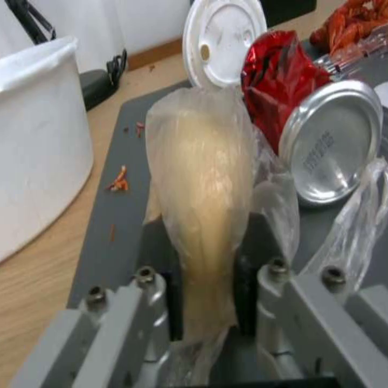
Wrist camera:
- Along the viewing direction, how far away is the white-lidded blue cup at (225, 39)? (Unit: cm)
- ~26.1 centimetres
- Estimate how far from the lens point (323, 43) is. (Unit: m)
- ~0.328 metres
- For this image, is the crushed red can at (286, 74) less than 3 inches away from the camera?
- no
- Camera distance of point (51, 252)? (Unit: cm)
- ~19.1 centimetres
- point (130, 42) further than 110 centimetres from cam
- no
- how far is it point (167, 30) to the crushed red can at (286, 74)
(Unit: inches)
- ~17.1 inches
